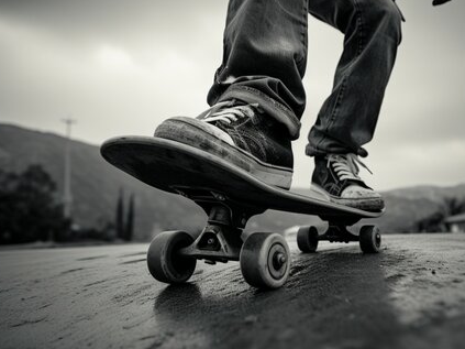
Using depth, how far is the skateboard at column 228, row 211 from the jean cuff at column 266, row 107? No need to be exact.
Roughly 21 cm.
Quick check: width of the sneaker at column 237, row 139? No need to be exact.
Close to 11 cm.
Could you tell me the width of the skateboard at column 228, row 211? No need to be exact.
roughly 21 cm
Estimate the camera's range to the sneaker at column 237, row 139. No need to be exact.
That's 72 cm.
